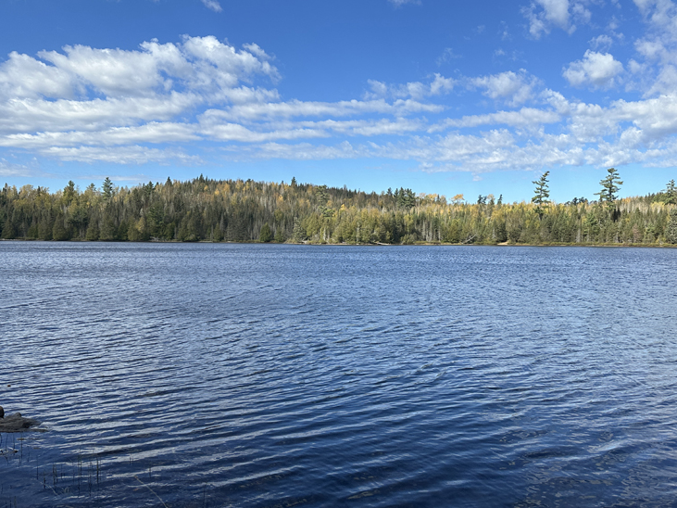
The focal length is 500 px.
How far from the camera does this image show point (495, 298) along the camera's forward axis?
48.5 metres

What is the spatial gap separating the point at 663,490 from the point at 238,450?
10.8 m

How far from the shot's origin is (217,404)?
17.8 m

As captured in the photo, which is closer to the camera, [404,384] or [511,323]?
[404,384]

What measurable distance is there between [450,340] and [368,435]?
1472 cm

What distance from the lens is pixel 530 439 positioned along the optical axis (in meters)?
14.6

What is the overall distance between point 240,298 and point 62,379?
2598 centimetres

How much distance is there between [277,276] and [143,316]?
35.4m

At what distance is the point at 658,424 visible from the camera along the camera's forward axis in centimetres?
1577

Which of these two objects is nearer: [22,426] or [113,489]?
[113,489]

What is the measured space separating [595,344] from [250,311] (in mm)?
24614

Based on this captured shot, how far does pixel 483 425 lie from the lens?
1581 centimetres

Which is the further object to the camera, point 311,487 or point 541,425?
point 541,425

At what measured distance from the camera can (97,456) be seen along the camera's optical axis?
13721 mm

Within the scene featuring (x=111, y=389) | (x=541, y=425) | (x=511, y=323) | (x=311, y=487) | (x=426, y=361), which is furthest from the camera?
(x=511, y=323)

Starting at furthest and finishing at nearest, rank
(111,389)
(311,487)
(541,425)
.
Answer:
(111,389), (541,425), (311,487)

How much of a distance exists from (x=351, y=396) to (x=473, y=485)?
7.38m

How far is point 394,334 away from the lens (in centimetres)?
3058

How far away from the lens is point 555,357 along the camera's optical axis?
24.8 metres

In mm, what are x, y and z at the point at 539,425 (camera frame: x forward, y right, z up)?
(15727, 6443, -5521)

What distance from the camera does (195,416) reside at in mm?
16721

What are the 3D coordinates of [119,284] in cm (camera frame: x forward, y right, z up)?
(5878, -2563, -361)

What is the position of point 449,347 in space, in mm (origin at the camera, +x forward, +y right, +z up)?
(26968, 6082, -5118)
